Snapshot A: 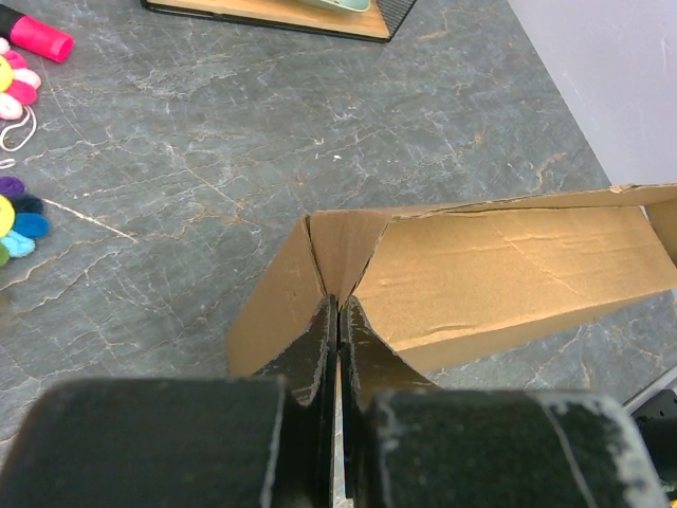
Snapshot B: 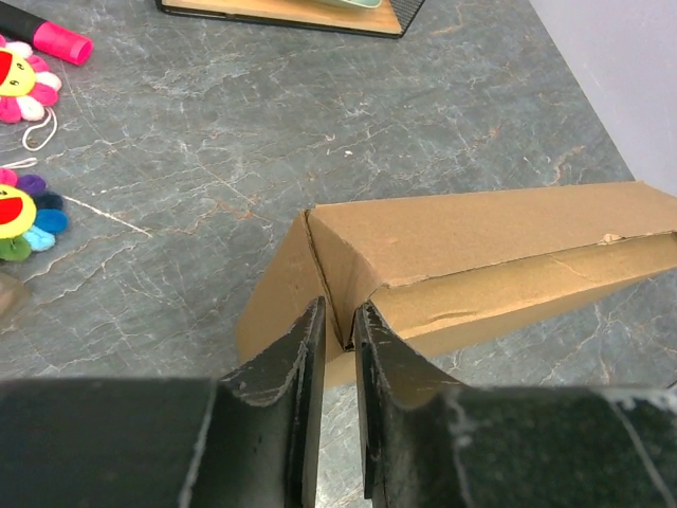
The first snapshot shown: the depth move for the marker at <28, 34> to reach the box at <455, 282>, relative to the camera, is closer
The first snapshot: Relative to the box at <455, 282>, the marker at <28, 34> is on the left in the image.
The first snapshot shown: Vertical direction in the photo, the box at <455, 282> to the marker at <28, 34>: up.
